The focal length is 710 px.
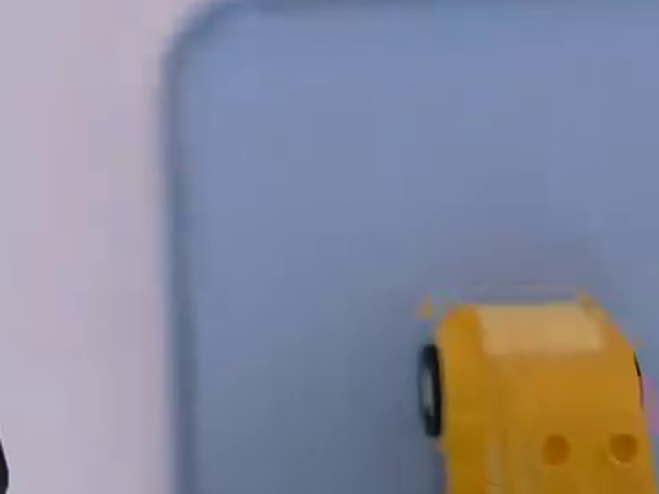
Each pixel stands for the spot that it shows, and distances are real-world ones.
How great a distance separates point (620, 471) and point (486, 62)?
5.94 inches

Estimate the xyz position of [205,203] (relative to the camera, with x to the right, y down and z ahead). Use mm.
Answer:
(-43, -15, 246)

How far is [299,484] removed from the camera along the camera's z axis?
225 millimetres

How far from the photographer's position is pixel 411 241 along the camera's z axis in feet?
0.795

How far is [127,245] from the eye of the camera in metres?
0.246

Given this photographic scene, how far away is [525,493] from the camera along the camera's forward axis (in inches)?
6.58

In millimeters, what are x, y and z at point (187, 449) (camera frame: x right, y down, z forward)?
(-45, 64, 232)

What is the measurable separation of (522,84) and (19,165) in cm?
18.4

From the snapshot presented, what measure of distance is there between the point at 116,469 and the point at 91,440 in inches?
0.48

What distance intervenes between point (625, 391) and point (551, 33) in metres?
0.145

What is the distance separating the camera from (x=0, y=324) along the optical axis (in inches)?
9.47

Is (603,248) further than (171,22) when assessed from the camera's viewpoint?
No

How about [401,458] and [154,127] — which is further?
[154,127]

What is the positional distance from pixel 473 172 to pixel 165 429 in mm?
134

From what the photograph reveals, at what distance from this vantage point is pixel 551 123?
0.827 ft

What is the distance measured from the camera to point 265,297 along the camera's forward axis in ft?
0.783

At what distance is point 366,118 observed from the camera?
9.94 inches

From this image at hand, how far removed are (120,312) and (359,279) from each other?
80 millimetres

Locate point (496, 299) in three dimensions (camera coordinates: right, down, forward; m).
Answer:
(0.056, 0.017, 0.238)

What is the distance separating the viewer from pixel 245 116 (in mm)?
253
